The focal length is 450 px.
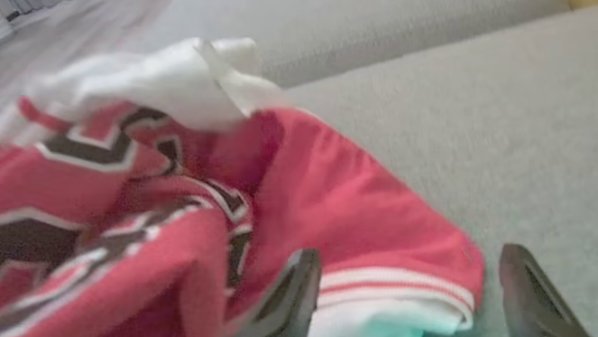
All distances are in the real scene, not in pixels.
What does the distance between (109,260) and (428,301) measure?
0.081 metres

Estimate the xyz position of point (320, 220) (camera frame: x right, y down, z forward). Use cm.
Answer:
(0.7, 1.8, 15.6)

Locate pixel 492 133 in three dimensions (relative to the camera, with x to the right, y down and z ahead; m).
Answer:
(0.091, -0.018, 0.202)

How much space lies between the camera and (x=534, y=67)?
0.793 feet

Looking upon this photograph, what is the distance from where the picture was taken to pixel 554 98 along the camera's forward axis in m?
0.210

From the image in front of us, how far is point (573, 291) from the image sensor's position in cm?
12.4

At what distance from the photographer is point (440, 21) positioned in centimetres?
45.9

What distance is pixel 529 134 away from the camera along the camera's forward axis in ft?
0.631

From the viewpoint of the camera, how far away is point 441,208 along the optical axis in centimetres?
17.4

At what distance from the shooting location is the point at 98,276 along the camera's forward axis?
107mm

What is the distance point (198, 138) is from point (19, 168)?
5.0 cm

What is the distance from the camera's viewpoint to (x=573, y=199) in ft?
0.501

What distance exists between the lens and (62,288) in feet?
0.350

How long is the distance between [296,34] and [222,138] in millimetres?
367

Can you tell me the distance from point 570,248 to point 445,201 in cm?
5.3

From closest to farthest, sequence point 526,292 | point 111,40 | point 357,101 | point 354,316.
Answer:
point 526,292 < point 354,316 < point 357,101 < point 111,40

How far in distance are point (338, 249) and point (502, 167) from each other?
3.32 inches

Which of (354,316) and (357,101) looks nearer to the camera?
(354,316)

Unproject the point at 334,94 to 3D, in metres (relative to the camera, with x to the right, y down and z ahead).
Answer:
(0.023, -0.047, 0.293)

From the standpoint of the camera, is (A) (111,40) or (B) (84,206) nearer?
(B) (84,206)

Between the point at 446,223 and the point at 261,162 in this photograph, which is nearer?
the point at 446,223

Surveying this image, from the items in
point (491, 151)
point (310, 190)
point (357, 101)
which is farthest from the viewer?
point (357, 101)

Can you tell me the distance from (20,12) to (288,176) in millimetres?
4148
